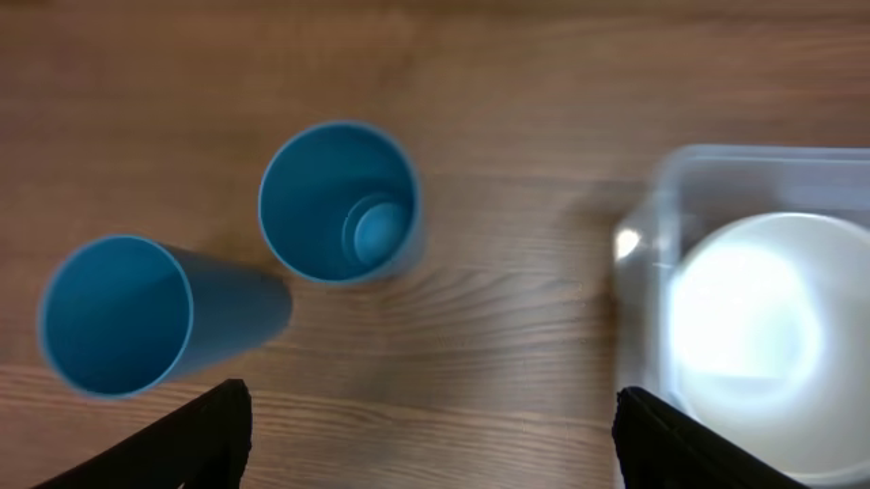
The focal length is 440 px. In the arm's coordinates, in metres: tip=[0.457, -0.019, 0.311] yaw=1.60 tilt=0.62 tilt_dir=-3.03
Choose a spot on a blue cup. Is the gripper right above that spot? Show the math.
Blue cup: at (155, 310)
Spot straight below the gripper: (454, 338)
Error right in the image ≈ -0.221 m
Error up in the image ≈ 0.021 m
Image right, in the arm's axes = (cos(yaw), sin(yaw)) = (cos(1.60), sin(1.60)) = (-0.029, 1.000)
Image up, in the arm's axes = (-sin(yaw), cos(yaw)) = (-1.000, -0.029)
Move = error right × image right + error up × image up = -0.221 × (-0.029, 1.000) + 0.021 × (-1.000, -0.029) = (-0.015, -0.222) m
New position = tip + move = (0.457, -0.019) + (-0.015, -0.222) = (0.442, -0.241) m
Length of the move = √((-0.015)² + (-0.222)²) = 0.223 m
Lined up (within 0.02 m)? 0.223 ≥ 0.02, so no
